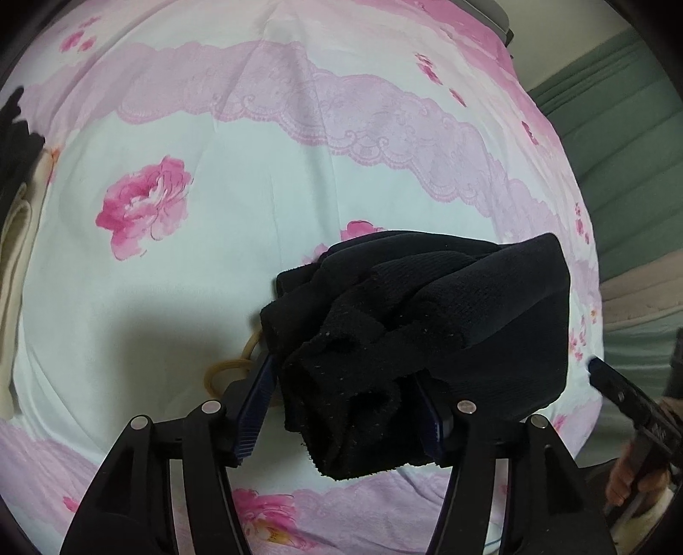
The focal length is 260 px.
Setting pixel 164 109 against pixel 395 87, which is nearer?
pixel 164 109

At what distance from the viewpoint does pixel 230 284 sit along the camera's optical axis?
0.472ft

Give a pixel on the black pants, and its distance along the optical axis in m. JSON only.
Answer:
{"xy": [448, 316], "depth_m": 0.084}

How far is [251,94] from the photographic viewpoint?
165mm

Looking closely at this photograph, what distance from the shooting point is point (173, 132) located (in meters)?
0.138

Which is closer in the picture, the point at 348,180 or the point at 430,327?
the point at 430,327

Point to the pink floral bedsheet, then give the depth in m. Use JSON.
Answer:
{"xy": [205, 265], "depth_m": 0.138}

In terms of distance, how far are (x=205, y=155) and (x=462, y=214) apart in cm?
23.4

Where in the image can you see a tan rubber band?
(231, 367)

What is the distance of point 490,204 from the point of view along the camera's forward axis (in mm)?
269

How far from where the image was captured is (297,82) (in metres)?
0.181

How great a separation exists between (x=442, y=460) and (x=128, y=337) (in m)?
0.158

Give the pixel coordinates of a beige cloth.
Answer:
(17,239)

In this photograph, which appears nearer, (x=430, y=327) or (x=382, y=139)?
(x=430, y=327)

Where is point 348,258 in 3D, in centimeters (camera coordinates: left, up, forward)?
(-0.6, 1.5, 12.7)

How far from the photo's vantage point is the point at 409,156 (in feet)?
0.705

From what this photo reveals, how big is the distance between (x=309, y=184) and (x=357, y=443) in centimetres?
16.3

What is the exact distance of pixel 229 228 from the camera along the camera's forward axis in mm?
147

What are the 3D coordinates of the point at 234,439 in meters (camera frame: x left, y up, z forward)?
(0.031, -0.045, 0.065)

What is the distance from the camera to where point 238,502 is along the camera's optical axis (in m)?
0.128

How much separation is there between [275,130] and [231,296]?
12.9 centimetres
